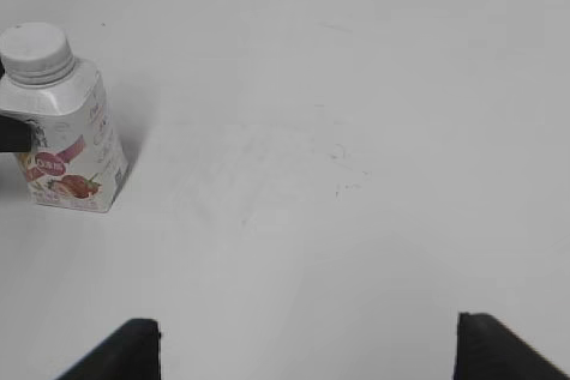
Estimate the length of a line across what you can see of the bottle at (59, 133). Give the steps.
Actual size ~ 13.0 cm
Endpoints: (26, 24), (83, 210)
Size in pixels = sqrt((83 - 26)**2 + (210 - 24)**2) = 195 px
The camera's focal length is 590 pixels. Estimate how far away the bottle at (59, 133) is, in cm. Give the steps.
Distance = focal length * actual size / size in pixels = 590 * 13.0 / 195 = 39.3 cm
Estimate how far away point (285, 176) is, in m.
0.464
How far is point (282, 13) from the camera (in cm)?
59.3
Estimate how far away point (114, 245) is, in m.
0.418
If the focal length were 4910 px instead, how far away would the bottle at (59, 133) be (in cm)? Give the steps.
Distance = focal length * actual size / size in pixels = 4910 * 13.0 / 195 = 327.3 cm
